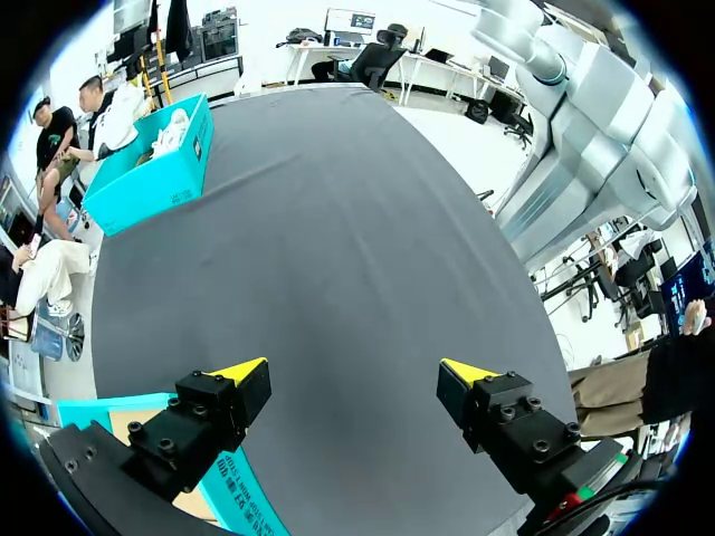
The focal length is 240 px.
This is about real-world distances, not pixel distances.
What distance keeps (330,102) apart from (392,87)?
3.122 metres

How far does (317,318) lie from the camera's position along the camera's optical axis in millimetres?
346

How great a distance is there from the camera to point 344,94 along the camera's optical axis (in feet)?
2.456

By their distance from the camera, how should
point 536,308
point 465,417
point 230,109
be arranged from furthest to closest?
point 230,109
point 536,308
point 465,417

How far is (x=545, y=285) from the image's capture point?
127.8 centimetres

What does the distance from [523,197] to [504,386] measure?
854 mm

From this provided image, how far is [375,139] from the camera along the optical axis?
59.4 cm

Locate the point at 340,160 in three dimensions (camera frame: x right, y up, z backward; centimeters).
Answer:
(-3.7, 27.4, -52.2)

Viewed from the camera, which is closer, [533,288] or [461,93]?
[533,288]

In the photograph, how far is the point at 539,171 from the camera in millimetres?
568

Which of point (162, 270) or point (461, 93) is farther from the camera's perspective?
point (461, 93)

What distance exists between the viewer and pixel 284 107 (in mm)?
640

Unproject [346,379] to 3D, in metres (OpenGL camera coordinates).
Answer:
(-0.012, -0.150, -0.312)

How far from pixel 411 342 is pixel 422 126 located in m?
2.659

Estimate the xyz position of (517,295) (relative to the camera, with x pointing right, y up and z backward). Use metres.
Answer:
(0.352, -0.047, -0.423)

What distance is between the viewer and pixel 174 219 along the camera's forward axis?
0.384m

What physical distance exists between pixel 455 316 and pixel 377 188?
0.311 m

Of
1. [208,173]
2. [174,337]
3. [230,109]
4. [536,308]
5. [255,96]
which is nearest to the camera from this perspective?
[174,337]

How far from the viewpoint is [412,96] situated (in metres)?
2.747

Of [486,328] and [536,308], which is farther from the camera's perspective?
[536,308]

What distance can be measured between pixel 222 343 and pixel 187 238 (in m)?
0.225

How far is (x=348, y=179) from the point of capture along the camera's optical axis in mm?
492

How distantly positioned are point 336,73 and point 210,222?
246.3 centimetres
